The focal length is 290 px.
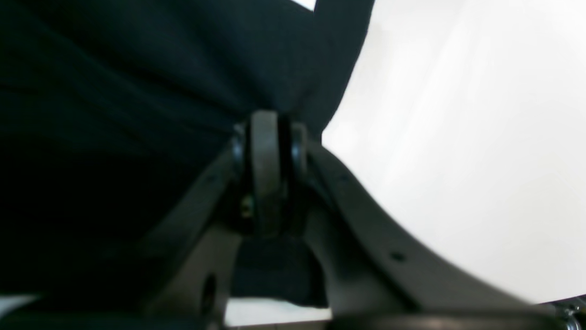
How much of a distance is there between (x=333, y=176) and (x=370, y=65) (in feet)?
0.55

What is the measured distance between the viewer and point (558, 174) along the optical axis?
326 millimetres

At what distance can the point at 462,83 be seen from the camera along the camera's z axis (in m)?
0.26

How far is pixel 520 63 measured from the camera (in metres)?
0.29

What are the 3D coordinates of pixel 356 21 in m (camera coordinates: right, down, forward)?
(0.043, -0.097, 0.197)

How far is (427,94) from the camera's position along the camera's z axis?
248 millimetres

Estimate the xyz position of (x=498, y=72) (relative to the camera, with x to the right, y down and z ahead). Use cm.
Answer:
(19.1, -8.6, 27.9)

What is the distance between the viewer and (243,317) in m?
0.20

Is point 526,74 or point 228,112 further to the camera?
point 526,74

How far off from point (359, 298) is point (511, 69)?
31.6 cm

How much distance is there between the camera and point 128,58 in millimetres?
153

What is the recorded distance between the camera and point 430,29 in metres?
0.24

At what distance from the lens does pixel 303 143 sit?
96 millimetres

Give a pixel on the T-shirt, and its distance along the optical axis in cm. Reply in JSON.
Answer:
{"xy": [95, 97], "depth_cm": 15.1}

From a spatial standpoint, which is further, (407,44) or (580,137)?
(580,137)

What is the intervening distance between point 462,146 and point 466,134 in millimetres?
12

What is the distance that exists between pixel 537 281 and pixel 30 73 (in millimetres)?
465

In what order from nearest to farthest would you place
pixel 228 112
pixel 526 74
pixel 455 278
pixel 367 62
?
pixel 455 278, pixel 228 112, pixel 367 62, pixel 526 74
